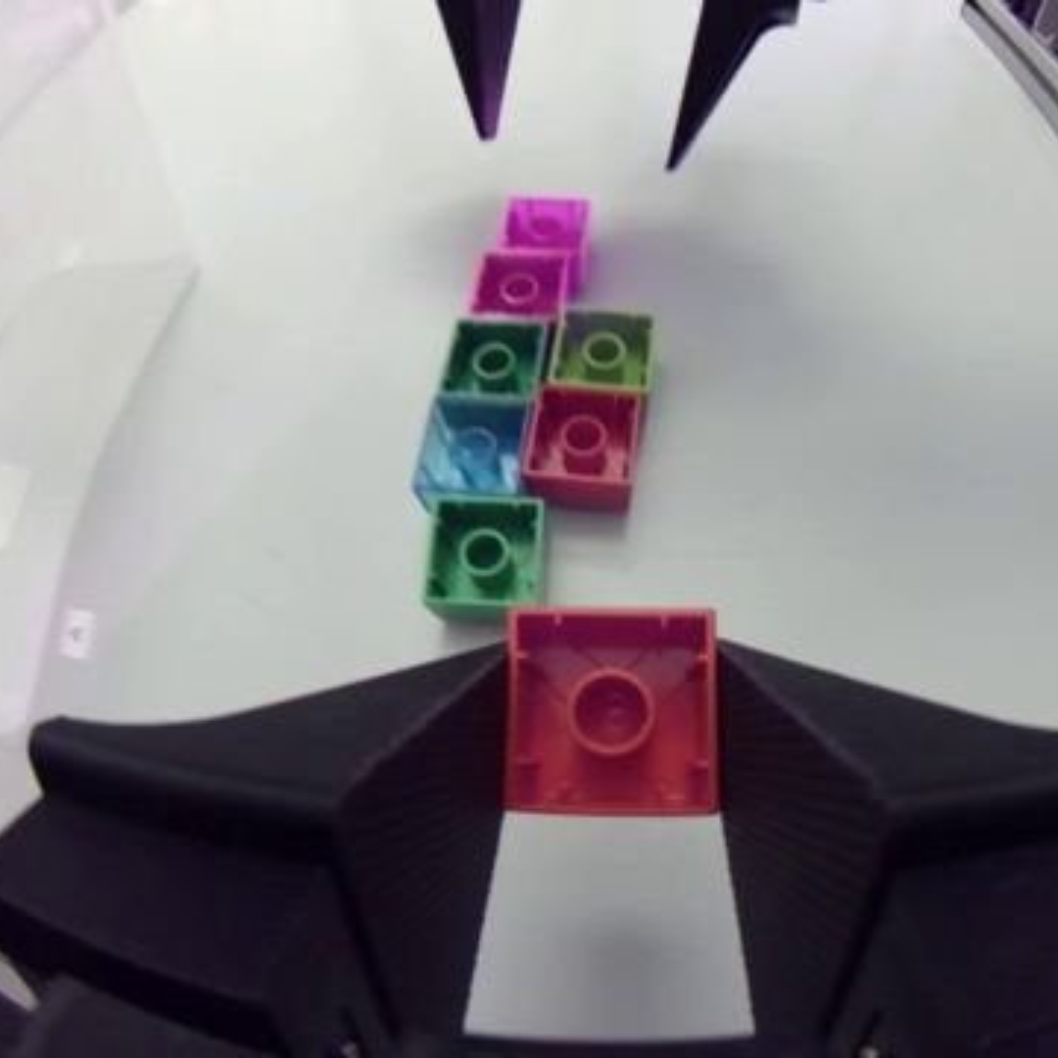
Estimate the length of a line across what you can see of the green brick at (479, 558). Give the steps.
True size ≈ 3.3 cm
Edge pixels: (427, 558), (542, 558)
Size in the image = 542 − 427 = 115 px
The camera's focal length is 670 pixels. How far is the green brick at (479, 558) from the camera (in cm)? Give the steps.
Depth = focal length × true size / size in the image = 670 × 3.3 / 115 = 19.2 cm
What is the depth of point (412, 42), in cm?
35.0
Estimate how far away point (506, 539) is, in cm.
19.0
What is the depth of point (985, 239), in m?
0.274
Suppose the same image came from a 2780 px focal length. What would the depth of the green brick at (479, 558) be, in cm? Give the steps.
Depth = focal length × true size / size in the image = 2780 × 3.3 / 115 = 79.8 cm
